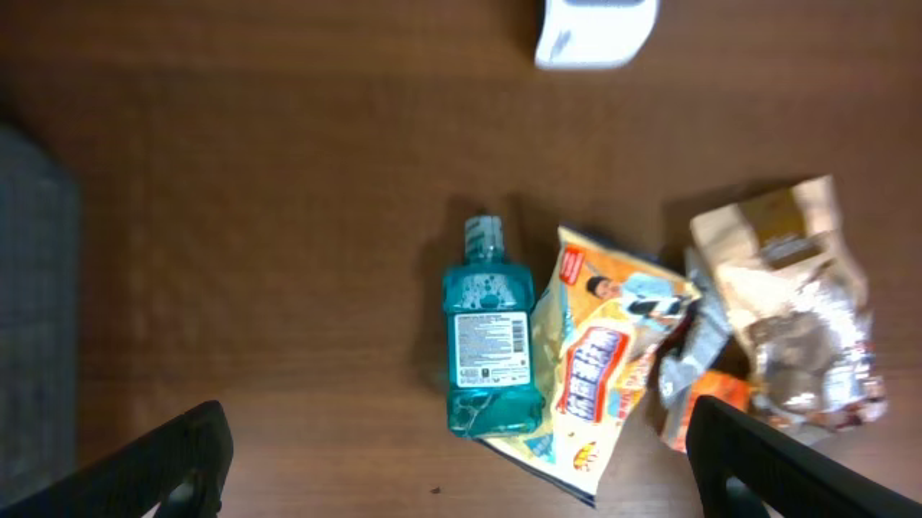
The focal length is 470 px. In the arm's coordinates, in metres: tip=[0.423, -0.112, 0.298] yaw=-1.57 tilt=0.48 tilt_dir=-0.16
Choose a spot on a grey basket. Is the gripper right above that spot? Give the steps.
Grey basket: pixel (39, 206)
Where the gripper would land: (431, 304)
Error right in the image: about -0.266 m
Error up in the image: about 0.071 m
Image right, in the arm's axes = (cos(yaw), sin(yaw)) = (cos(-1.57), sin(-1.57)) = (0.001, -1.000)
Image up, in the arm's axes = (-sin(yaw), cos(yaw)) = (1.000, 0.001)
Move = error right * image right + error up * image up = -0.266 * (0.001, -1.000) + 0.071 * (1.000, 0.001) = (0.071, 0.266) m
Target = tip + move = (0.423, -0.112) + (0.071, 0.266) = (0.494, 0.154) m
Distance to move = sqrt(0.071^2 + 0.266^2) = 0.275 m
Lined up (within 0.02 m)? 0.275 >= 0.02, so no
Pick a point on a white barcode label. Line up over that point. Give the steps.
White barcode label: pixel (491, 333)
Where the gripper would land: (431, 304)
Error right in the image: about 0.047 m
Error up in the image: about -0.019 m
Image right, in the arm's axes = (cos(yaw), sin(yaw)) = (cos(-1.57), sin(-1.57)) = (0.001, -1.000)
Image up, in the arm's axes = (-sin(yaw), cos(yaw)) = (1.000, 0.001)
Move = error right * image right + error up * image up = 0.047 * (0.001, -1.000) + (-0.019) * (1.000, 0.001) = (-0.019, -0.047) m
Target = tip + move = (0.423, -0.112) + (-0.019, -0.047) = (0.404, -0.159) m
Distance to move = sqrt((-0.019)^2 + (-0.047)^2) = 0.051 m
Lined up before the move (within 0.02 m)? 0.051 >= 0.02, so no
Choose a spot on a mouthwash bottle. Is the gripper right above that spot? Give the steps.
Mouthwash bottle: pixel (494, 394)
Where the gripper would land: (431, 304)
Error right in the image: about 0.049 m
Error up in the image: about -0.067 m
Image right, in the arm's axes = (cos(yaw), sin(yaw)) = (cos(-1.57), sin(-1.57)) = (0.001, -1.000)
Image up, in the arm's axes = (-sin(yaw), cos(yaw)) = (1.000, 0.001)
Move = error right * image right + error up * image up = 0.049 * (0.001, -1.000) + (-0.067) * (1.000, 0.001) = (-0.067, -0.049) m
Target = tip + move = (0.423, -0.112) + (-0.067, -0.049) = (0.356, -0.161) m
Distance to move = sqrt((-0.067)^2 + (-0.049)^2) = 0.083 m
Lined up (within 0.02 m)? 0.083 >= 0.02, so no
